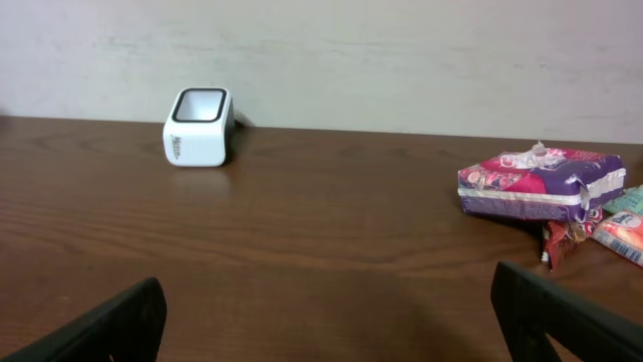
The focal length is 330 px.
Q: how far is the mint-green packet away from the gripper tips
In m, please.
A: 0.438
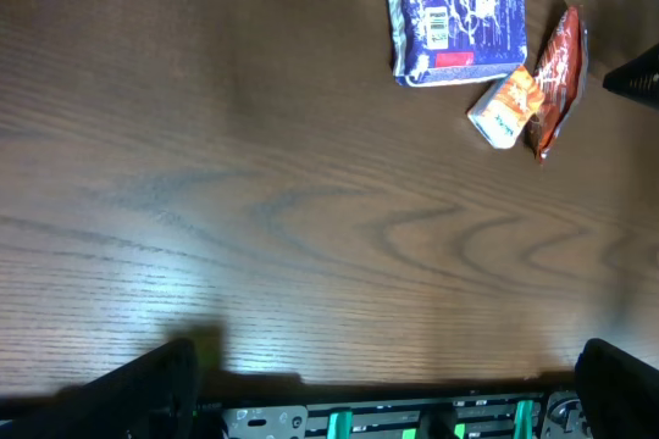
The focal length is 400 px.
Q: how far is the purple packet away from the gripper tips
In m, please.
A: 0.326
